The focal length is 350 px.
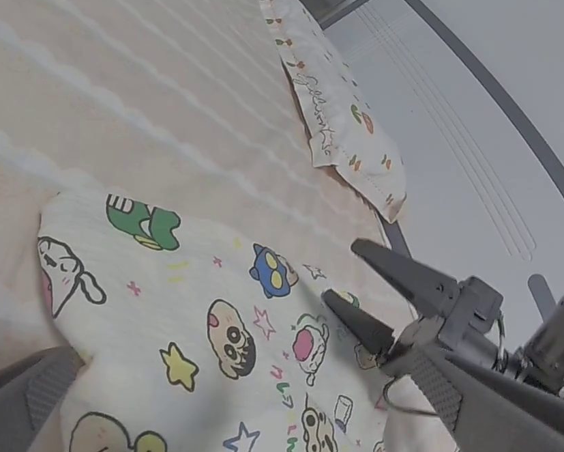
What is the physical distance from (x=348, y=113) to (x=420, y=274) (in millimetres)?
485

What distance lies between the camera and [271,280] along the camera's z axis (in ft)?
0.89

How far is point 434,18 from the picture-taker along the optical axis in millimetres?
1028

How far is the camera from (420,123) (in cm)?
95.7

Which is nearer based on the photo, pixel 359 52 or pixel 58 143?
pixel 58 143

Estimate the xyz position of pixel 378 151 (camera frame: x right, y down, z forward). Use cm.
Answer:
(20.2, -15.2, 72.0)

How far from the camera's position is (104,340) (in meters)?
0.13

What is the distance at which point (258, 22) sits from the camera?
0.73m

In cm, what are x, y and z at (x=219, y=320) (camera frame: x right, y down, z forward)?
(-3.5, 5.4, 19.8)

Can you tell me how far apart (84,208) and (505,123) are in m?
0.98

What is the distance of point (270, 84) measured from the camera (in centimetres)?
58.3

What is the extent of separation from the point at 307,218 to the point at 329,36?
1083 millimetres

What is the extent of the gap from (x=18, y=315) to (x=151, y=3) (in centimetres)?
36.8

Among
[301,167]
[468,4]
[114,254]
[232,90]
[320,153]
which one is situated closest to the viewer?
[114,254]

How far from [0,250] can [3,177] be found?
0.129ft

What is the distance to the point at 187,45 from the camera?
1.231 feet

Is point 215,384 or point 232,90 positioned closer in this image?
point 215,384

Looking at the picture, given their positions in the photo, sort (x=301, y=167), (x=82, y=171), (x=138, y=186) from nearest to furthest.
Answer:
(x=82, y=171) < (x=138, y=186) < (x=301, y=167)

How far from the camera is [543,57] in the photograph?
808 mm

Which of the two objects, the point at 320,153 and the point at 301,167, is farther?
the point at 320,153

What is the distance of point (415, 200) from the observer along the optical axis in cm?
90.2

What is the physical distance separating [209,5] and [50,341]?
1.888ft

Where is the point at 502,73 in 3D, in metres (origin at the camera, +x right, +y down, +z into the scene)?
(0.639, -0.413, 0.870)
